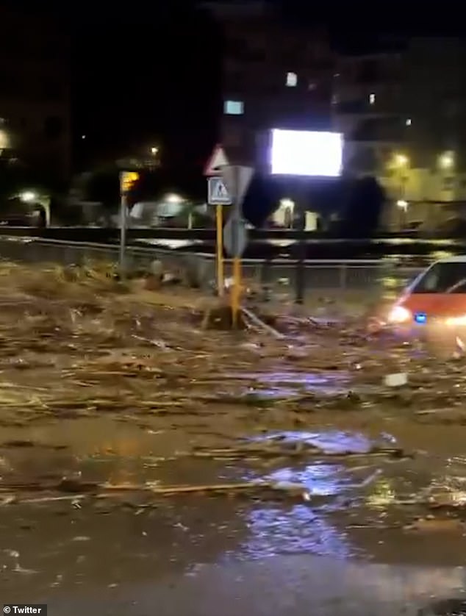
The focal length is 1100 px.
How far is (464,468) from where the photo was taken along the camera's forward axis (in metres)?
8.16

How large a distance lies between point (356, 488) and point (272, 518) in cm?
99

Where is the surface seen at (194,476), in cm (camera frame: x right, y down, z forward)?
(-27, 119, 782)

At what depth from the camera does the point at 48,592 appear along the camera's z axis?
531 centimetres

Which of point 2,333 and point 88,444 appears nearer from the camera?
point 88,444

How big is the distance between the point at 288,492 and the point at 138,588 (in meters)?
2.11

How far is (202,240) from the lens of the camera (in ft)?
159

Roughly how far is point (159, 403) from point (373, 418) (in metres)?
2.07

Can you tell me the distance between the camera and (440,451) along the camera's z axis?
8758 mm

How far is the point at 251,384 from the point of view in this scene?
11.8 metres

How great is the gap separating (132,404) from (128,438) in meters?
1.47

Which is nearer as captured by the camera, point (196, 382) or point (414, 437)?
point (414, 437)

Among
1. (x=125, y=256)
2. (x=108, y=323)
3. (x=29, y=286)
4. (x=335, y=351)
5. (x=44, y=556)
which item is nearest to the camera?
(x=44, y=556)

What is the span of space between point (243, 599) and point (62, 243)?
31248mm

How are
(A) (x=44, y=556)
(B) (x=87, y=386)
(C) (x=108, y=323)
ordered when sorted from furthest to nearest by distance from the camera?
(C) (x=108, y=323) → (B) (x=87, y=386) → (A) (x=44, y=556)

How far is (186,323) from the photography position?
1791cm

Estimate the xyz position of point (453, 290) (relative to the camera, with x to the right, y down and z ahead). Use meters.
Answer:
(3.43, -0.27, 17.12)

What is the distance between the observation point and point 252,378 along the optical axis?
12258mm

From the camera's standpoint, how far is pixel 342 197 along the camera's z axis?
216ft

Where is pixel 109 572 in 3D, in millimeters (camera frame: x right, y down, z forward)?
(-633, 1350, 5641)

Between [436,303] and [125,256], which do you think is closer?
[436,303]

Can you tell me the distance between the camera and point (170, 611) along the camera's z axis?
198 inches

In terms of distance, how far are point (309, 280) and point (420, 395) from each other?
16364 millimetres
